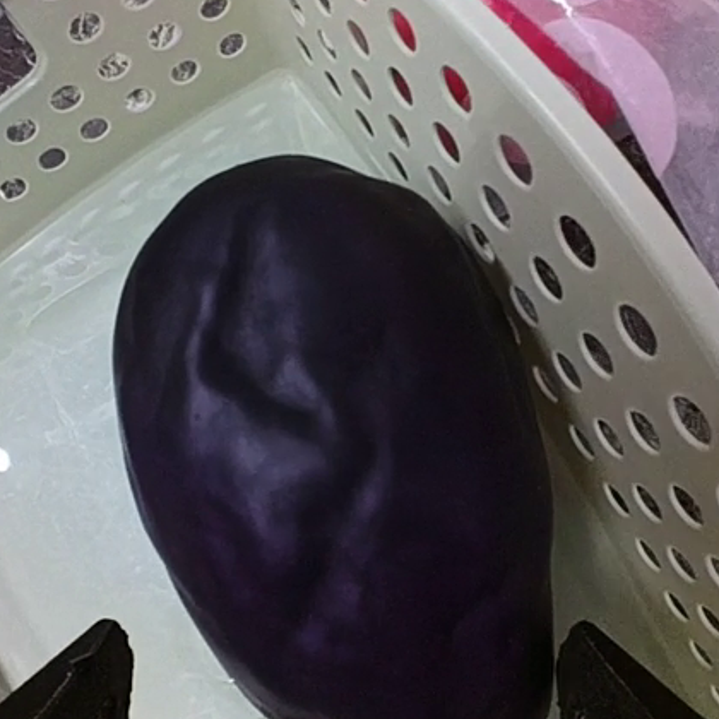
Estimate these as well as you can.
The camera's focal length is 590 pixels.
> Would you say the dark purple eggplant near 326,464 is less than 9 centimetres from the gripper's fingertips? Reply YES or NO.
YES
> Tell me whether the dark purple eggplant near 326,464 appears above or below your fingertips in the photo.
above
